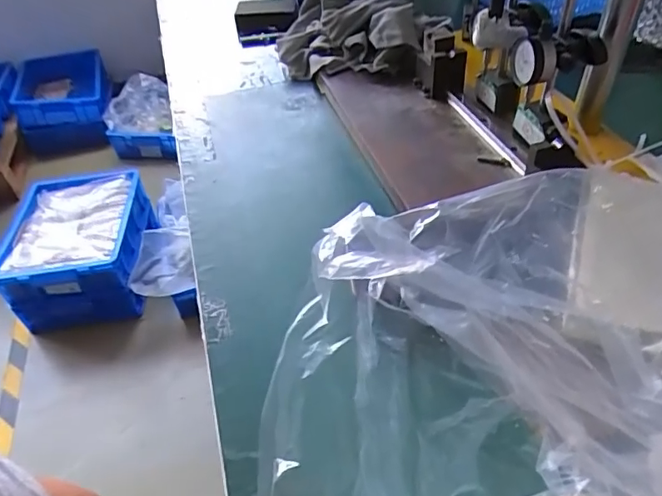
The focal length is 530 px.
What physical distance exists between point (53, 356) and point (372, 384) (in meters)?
1.380

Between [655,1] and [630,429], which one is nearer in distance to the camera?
[630,429]

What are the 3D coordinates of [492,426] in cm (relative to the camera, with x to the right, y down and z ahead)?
(8.4, 9.3, 27.0)

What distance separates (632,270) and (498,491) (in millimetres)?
183

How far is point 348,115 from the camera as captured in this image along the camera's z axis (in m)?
0.609

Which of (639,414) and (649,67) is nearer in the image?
(639,414)

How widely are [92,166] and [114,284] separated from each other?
3.271ft

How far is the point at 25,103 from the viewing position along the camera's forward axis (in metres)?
2.183

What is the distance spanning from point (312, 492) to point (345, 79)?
0.517 metres

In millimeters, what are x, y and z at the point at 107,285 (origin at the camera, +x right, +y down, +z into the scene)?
(-568, 96, 1375)

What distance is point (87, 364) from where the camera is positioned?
1.400 m

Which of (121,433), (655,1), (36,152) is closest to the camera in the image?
(655,1)

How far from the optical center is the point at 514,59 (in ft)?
1.388

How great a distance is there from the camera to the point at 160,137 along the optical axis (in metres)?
2.000

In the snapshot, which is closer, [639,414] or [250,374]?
[639,414]

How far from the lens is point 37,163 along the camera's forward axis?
2203 millimetres

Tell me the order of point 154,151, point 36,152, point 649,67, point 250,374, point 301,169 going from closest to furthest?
point 250,374, point 301,169, point 649,67, point 154,151, point 36,152

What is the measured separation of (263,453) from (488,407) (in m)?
0.122

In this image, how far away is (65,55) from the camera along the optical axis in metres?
2.373

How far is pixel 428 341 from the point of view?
0.259 meters

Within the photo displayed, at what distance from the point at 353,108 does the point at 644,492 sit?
474 mm

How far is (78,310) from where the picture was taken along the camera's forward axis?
141.2cm

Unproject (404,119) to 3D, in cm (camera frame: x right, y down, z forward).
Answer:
(8.1, -14.1, 57.4)
